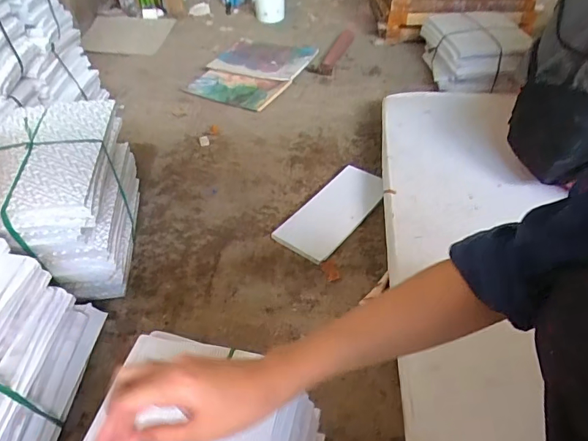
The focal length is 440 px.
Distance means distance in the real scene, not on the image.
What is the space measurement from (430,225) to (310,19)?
1134 millimetres

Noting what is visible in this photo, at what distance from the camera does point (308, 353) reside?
33.5 cm

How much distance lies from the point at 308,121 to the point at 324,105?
0.206ft

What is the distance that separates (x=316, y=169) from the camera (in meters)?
1.00

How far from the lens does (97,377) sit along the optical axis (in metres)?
0.67

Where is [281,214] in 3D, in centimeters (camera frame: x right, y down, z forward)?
(-2.6, -1.3, 91.7)

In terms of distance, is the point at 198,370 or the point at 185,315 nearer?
the point at 198,370

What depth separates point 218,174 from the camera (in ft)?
3.36

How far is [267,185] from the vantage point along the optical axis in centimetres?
97.3

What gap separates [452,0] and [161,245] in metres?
1.35

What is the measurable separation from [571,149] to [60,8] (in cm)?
109.8

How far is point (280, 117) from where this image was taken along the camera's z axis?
4.050 feet

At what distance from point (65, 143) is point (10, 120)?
0.486 feet

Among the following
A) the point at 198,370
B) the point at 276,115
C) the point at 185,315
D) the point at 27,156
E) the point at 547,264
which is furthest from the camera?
the point at 276,115

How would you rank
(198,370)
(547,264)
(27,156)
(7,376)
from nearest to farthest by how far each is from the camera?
(198,370) → (547,264) → (7,376) → (27,156)

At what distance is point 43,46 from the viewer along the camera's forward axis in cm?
93.8

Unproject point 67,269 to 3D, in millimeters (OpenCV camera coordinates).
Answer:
(-359, 77, 693)

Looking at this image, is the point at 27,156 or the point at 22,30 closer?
the point at 27,156

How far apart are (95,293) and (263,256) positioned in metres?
0.30

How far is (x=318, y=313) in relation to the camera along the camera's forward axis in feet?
2.39

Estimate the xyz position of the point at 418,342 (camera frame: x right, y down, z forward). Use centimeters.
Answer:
(10.4, 10.2, 36.8)

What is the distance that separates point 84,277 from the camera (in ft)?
2.35

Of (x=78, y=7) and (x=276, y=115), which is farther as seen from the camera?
(x=78, y=7)
